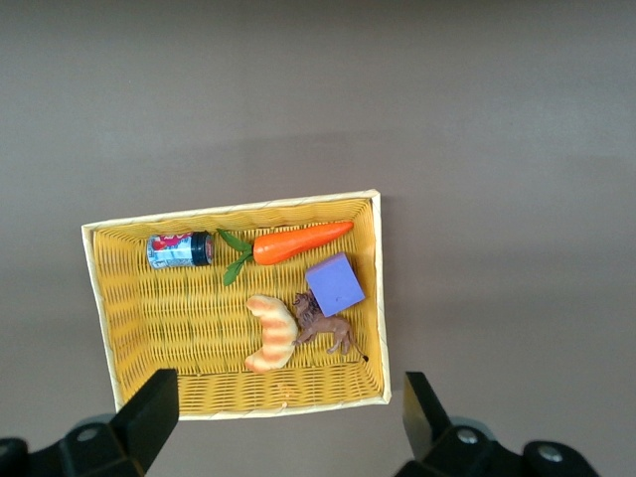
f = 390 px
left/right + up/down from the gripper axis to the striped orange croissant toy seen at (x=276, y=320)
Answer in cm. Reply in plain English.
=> The sideways and vertical offset from the gripper's axis to the striped orange croissant toy seen at (x=276, y=320) is 4.7 cm to the left and 9.8 cm down.
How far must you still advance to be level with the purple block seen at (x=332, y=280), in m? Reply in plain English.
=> Projected onto the approach axis, the distance from the fingertips to the purple block seen at (x=332, y=280) comes to 0.341 m.
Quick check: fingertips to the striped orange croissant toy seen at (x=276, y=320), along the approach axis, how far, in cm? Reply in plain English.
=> The approach depth from the fingertips to the striped orange croissant toy seen at (x=276, y=320) is about 37.2 cm.
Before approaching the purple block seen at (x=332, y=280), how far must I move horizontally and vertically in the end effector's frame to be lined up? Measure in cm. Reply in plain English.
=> To center the purple block seen at (x=332, y=280) on the tool axis, the gripper moves 3.0 cm to the right and 3.3 cm down.
